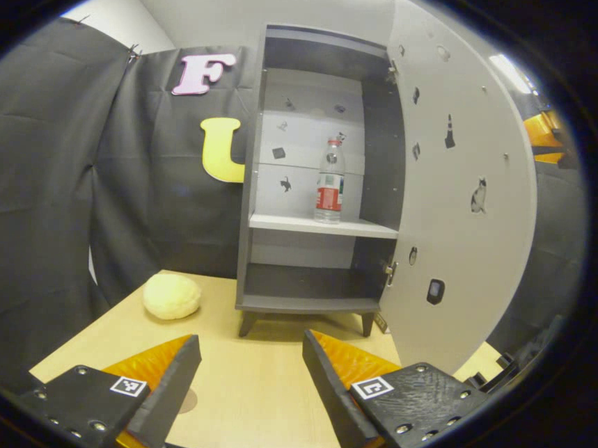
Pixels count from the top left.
I want to know how far the shelved bottle seen at (329, 181) is from the camera. Measure in millimetres. Roughly is fine.
=> 487 mm
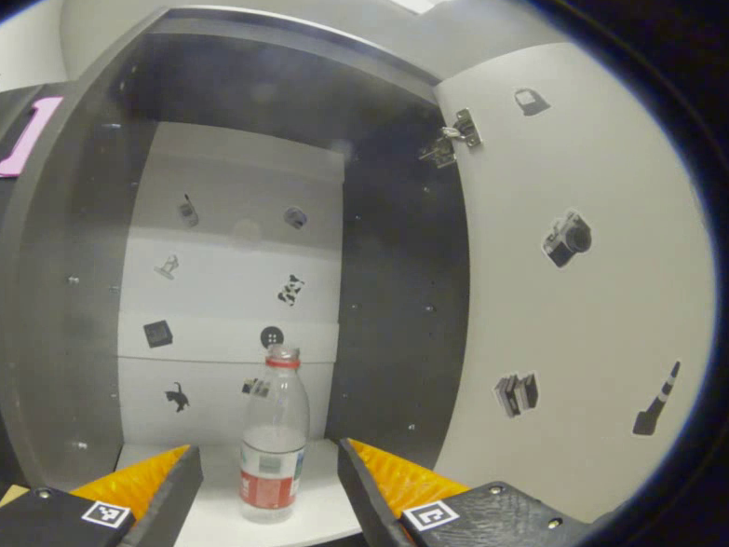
I want to know how far the grey cabinet seen at (68, 314) is from the camera. Measure in millimetres. Roughly is fine.
=> 137 mm
